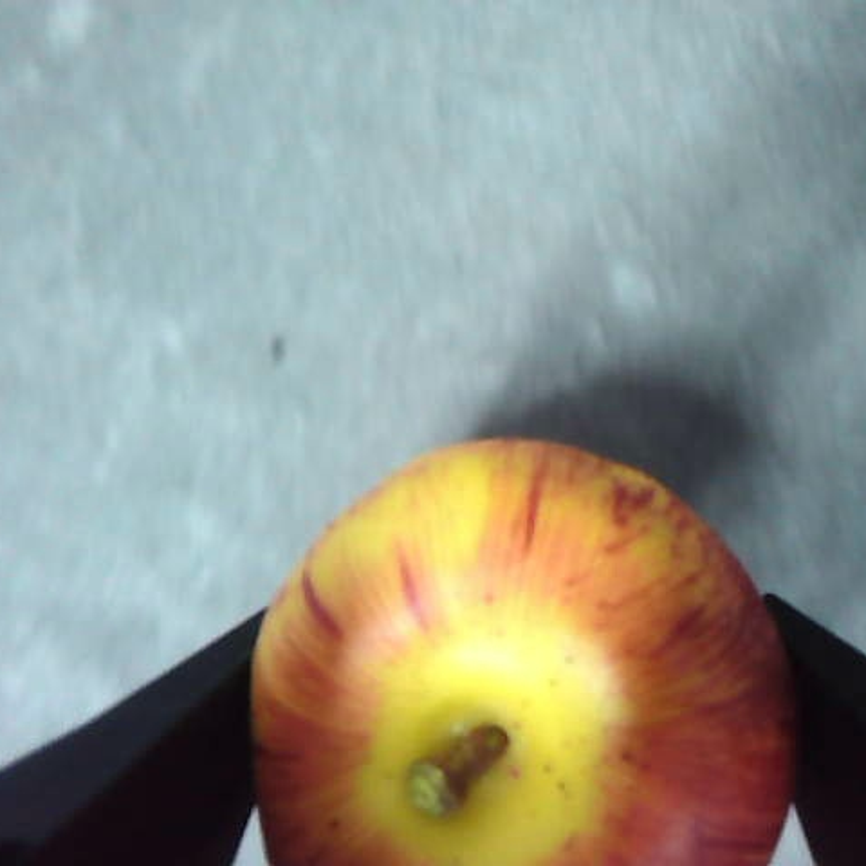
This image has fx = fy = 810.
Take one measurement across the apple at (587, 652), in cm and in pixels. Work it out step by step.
True size ~ 6.1 cm
Opposite edges: (255, 652), (783, 652)
Apparent size = 783 - 255 = 528 px
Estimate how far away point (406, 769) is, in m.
0.083
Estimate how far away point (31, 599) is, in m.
0.165
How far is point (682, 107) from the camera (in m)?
0.148
